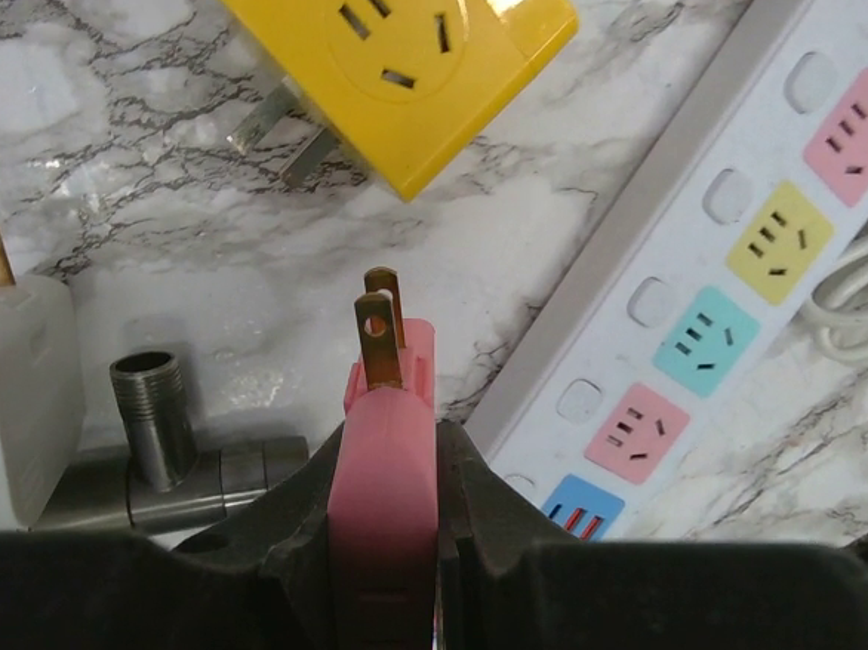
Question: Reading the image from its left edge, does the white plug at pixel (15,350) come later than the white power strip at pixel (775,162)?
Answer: No.

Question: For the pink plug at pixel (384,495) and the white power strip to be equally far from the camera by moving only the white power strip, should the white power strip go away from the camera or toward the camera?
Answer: Toward the camera.

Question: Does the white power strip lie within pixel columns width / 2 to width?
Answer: Yes.

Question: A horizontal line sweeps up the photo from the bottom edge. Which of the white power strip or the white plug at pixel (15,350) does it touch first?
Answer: The white plug.

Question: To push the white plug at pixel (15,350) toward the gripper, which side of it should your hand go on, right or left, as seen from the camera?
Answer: Left.

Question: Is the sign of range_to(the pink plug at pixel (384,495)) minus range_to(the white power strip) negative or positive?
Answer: Negative.

